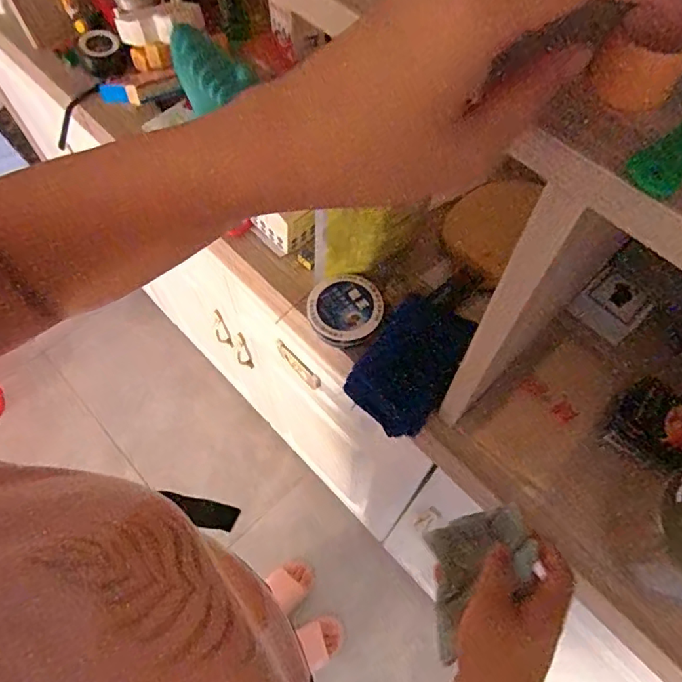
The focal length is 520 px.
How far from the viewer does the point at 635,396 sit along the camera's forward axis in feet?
1.587

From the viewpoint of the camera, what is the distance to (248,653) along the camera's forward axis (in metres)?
0.235

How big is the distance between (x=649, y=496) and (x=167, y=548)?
40.1 cm

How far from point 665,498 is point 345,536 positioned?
1025mm

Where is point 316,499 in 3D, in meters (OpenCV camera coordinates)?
(-0.066, 0.427, 1.408)

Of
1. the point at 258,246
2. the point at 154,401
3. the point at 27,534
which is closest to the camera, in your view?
the point at 27,534

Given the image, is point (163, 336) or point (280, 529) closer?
point (280, 529)

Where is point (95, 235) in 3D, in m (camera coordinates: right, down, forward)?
(-0.121, -0.052, 0.258)

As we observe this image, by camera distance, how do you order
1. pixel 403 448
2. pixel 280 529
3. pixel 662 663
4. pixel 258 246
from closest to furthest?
pixel 662 663, pixel 258 246, pixel 403 448, pixel 280 529

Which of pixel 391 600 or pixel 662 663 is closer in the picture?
pixel 662 663

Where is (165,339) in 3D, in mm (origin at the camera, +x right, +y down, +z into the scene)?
(-529, -5, 1575)

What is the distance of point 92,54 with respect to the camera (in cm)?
72.0

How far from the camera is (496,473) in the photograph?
47.3cm

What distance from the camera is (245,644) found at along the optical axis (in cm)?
23.6

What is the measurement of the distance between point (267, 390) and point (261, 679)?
3.181 feet

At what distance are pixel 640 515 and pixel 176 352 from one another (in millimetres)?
1367

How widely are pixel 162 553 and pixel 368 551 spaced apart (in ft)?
3.886

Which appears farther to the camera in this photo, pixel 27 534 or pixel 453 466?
pixel 453 466

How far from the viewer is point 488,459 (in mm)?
474

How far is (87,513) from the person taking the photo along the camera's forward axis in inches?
8.55

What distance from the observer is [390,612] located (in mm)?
1232

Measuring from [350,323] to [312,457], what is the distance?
0.762 meters

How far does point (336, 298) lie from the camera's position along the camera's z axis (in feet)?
1.707
